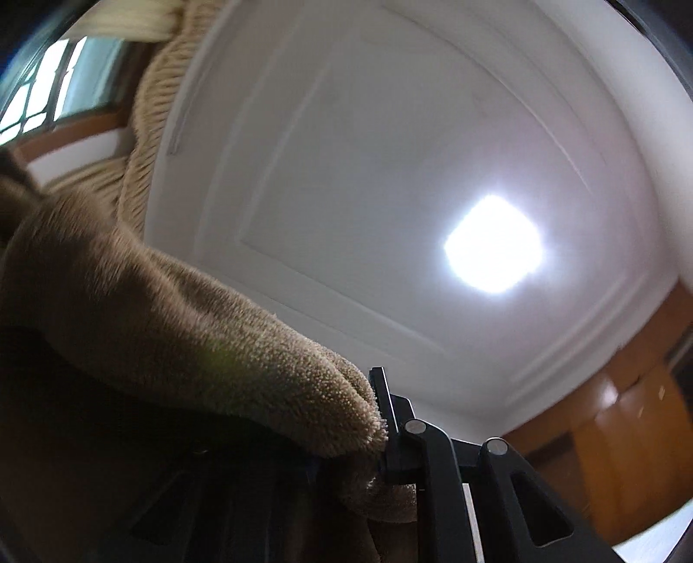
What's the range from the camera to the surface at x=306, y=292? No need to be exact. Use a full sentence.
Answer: The surface at x=306, y=292 appears at a camera distance of 7 feet.
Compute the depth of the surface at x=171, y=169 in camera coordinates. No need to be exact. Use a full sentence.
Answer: The distance from the camera to the surface at x=171, y=169 comes out to 4 feet.
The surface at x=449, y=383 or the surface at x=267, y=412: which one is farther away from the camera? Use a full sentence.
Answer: Between the surface at x=449, y=383 and the surface at x=267, y=412, the more distant from the lens is the surface at x=449, y=383.
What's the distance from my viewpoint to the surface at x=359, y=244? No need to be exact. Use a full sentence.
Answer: The camera sees the surface at x=359, y=244 at a depth of 6 feet.
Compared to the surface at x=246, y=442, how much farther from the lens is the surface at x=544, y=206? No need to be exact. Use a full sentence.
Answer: Along the optical axis, the surface at x=544, y=206 is offset behind the surface at x=246, y=442 by 5 feet.
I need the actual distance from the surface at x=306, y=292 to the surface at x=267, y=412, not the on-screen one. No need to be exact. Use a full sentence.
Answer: The 3D distance between the surface at x=306, y=292 and the surface at x=267, y=412 comes to 6 feet.
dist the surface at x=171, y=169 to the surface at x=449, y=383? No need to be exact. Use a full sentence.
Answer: The actual distance between the surface at x=171, y=169 and the surface at x=449, y=383 is close to 10 feet.
